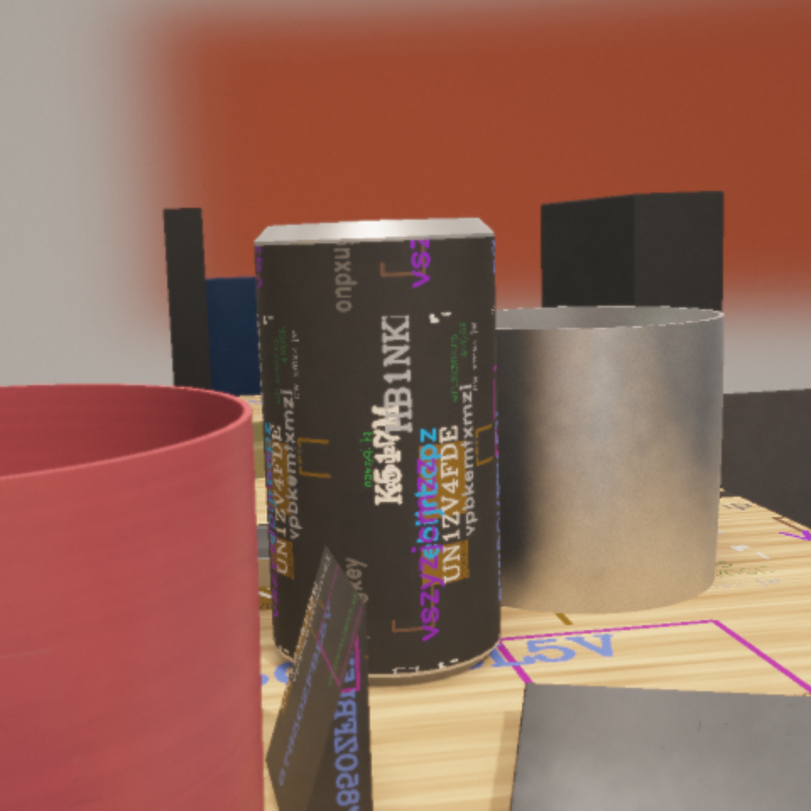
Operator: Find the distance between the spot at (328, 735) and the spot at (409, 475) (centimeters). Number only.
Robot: 9
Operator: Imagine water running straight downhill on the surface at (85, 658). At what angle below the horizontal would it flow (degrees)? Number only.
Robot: 89
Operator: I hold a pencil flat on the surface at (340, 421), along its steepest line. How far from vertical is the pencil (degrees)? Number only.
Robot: 0
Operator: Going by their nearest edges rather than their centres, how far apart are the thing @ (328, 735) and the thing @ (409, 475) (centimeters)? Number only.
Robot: 3
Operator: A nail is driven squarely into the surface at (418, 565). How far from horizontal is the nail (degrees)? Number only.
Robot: 0
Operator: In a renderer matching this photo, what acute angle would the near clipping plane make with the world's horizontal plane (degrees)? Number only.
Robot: 81
